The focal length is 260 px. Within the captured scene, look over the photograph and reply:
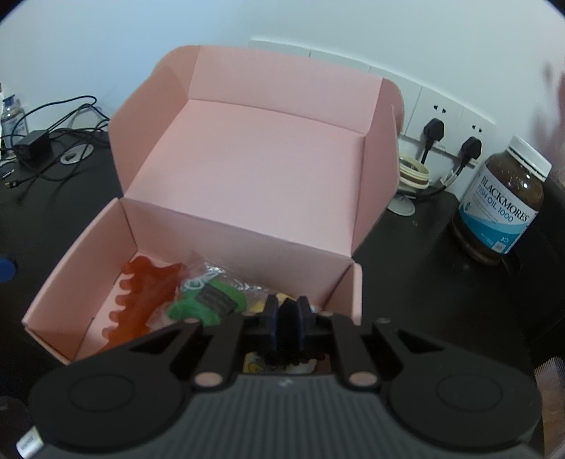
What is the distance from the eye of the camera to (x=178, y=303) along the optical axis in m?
0.147

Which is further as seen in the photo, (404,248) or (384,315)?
(404,248)

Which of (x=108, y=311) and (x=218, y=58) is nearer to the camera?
(x=108, y=311)

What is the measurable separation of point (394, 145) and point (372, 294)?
13.3 centimetres

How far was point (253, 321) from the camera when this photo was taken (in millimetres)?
98

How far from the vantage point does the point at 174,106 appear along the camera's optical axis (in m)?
0.186

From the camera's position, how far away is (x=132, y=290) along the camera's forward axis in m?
0.166

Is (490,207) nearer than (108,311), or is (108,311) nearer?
(108,311)

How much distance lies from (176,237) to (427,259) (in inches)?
9.97

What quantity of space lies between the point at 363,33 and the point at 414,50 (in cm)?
7.8

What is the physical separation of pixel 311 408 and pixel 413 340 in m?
0.051

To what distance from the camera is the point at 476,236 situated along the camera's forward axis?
0.259 metres

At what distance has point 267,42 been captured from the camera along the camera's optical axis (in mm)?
280

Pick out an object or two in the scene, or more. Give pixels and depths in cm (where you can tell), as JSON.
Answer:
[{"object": "clear bag", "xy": [208, 303]}, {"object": "brown fish oil bottle", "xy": [501, 208], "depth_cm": 22.0}, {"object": "charger", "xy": [32, 146]}, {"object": "black frizzy hair tie", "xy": [286, 358]}, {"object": "open pink cardboard box", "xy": [247, 169], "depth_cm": 17.5}]

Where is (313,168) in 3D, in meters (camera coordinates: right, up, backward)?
(0.021, 0.051, -0.179)

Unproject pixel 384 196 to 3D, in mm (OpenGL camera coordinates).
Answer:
(53, 23, -129)

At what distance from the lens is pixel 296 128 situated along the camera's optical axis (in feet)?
0.634

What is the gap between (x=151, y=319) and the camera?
0.150 meters
